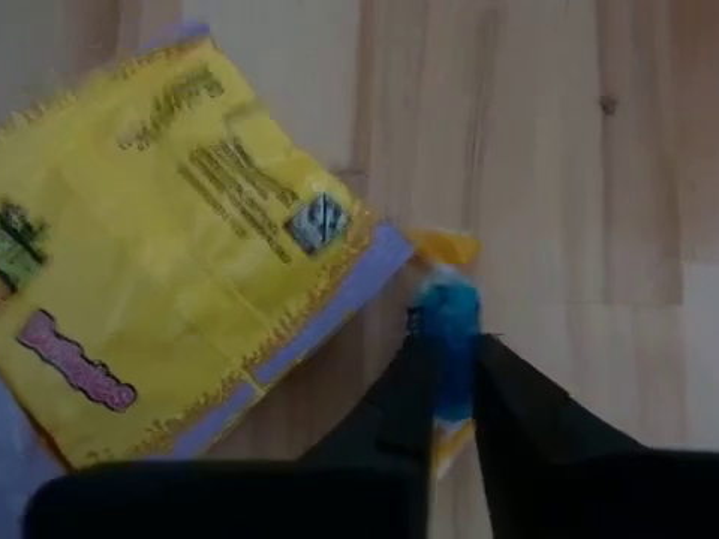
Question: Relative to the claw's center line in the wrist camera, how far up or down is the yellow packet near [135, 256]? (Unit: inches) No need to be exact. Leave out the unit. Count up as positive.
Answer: 1

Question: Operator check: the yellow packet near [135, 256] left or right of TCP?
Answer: left

